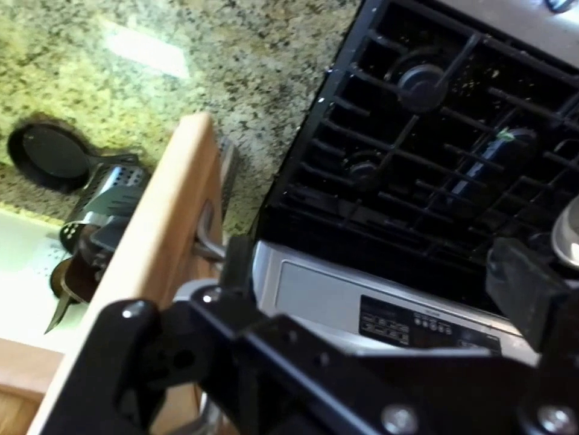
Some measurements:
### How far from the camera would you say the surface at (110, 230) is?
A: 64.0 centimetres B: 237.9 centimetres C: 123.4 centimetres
A

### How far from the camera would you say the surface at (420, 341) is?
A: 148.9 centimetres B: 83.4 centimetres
B

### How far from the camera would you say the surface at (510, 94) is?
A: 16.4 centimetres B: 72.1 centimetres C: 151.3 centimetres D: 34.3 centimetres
B

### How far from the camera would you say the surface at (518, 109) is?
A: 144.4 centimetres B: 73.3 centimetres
B

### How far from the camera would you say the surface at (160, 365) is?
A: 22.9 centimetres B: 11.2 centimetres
B

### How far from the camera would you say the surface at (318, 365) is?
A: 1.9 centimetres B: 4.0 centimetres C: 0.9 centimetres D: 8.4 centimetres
D

